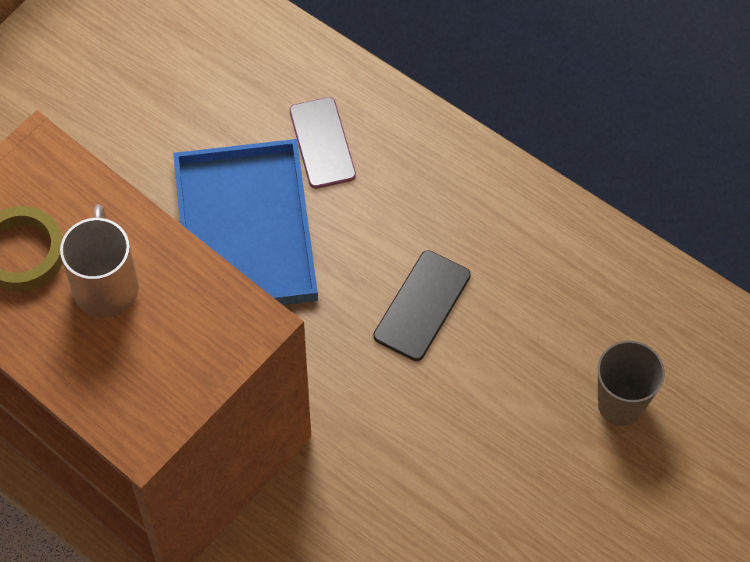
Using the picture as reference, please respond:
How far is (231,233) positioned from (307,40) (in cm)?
34.6

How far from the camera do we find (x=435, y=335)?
103.39 inches

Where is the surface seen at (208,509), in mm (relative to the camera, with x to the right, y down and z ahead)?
(-210, 289, 2397)

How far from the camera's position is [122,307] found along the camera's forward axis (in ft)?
7.313

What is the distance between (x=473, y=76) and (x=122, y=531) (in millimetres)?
1036

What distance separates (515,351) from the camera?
2623 mm

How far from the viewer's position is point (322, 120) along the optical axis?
2777 millimetres

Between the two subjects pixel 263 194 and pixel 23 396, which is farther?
pixel 263 194

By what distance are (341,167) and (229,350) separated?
0.590 meters

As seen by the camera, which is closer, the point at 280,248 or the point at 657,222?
the point at 280,248

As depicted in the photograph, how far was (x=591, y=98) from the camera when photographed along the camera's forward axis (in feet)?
9.608

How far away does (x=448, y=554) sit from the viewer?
8.177 ft

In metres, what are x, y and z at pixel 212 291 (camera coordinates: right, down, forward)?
(-0.193, 0.013, 2.253)

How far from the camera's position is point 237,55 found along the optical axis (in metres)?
2.836

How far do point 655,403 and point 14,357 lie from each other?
0.891 m

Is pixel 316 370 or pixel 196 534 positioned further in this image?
pixel 316 370

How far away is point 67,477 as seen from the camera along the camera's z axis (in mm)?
2518
